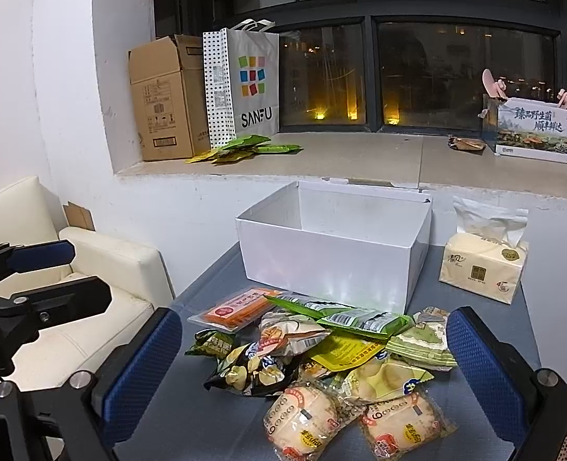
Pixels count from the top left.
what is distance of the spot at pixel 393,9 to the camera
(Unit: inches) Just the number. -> 31.6
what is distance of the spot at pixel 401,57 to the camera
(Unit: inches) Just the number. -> 35.5
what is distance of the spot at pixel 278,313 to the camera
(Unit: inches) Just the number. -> 15.3
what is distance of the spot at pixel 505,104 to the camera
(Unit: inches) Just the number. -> 24.5
